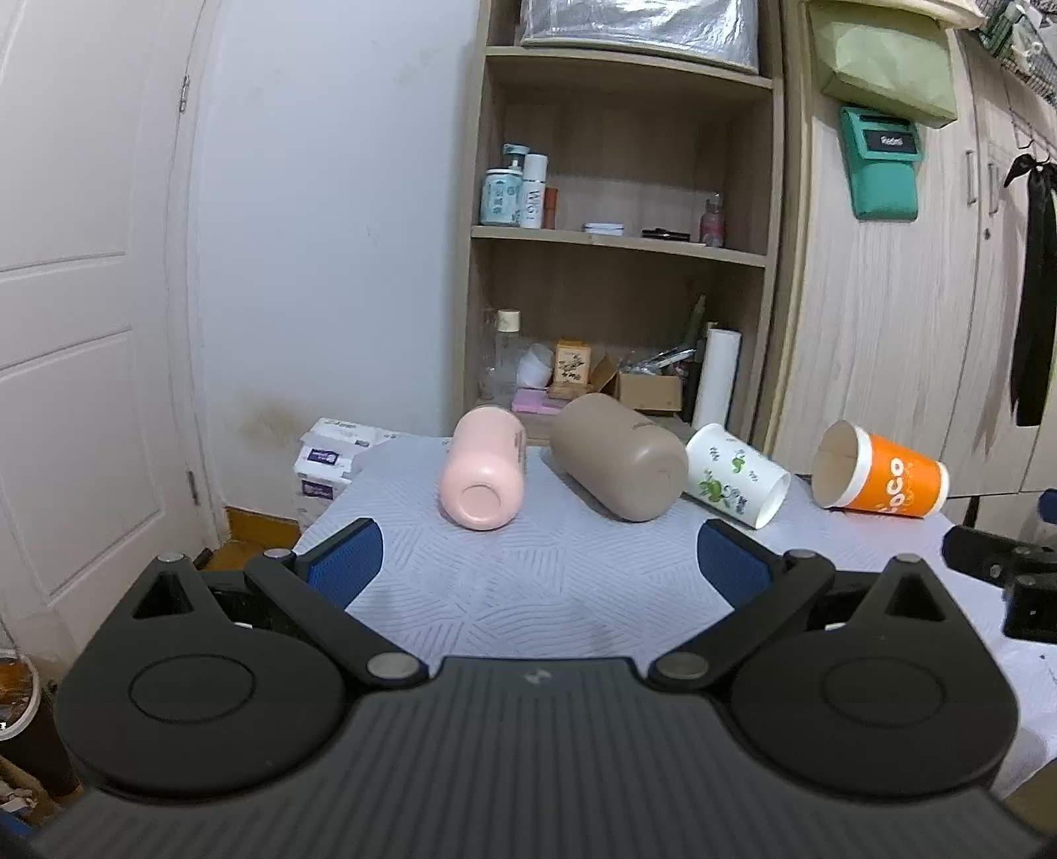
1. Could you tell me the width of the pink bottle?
2 in.
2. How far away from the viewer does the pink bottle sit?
13 in.
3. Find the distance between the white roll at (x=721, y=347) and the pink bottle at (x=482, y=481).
23 in.
